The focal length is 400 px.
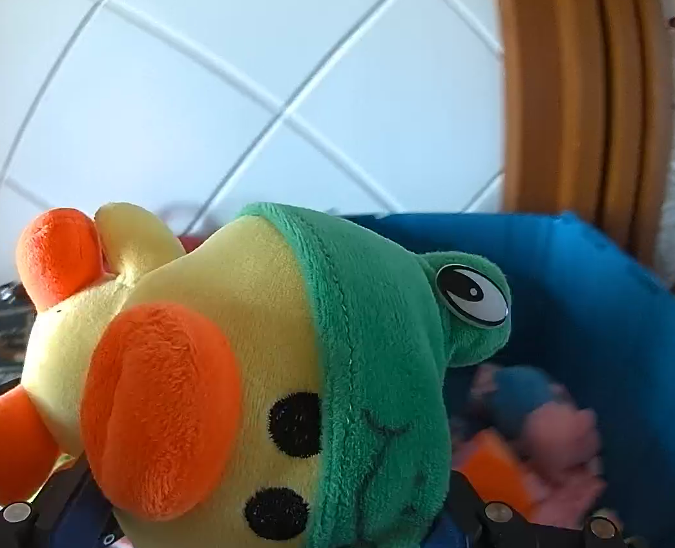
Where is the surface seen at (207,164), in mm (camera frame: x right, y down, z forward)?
(-240, -216, 717)

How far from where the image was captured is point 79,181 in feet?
2.185

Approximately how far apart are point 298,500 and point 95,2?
0.848 metres

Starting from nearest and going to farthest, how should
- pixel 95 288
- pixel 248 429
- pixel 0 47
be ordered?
1. pixel 248 429
2. pixel 95 288
3. pixel 0 47

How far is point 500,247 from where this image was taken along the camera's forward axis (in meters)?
0.606

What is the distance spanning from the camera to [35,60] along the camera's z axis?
1.758ft

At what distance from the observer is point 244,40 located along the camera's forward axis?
24.86 inches

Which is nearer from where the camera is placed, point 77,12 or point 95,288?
point 95,288

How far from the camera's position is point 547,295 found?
62.4 cm

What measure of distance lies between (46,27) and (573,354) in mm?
1099

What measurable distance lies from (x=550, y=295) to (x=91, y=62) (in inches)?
36.37

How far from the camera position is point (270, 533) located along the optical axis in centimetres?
6.9

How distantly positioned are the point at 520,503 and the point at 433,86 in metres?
0.725

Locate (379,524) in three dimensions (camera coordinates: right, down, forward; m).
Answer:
(0.011, 0.053, 0.073)

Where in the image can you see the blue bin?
[654,373]

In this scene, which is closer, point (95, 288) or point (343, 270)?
point (343, 270)

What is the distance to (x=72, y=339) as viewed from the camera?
10.5cm

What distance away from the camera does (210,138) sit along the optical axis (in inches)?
27.44
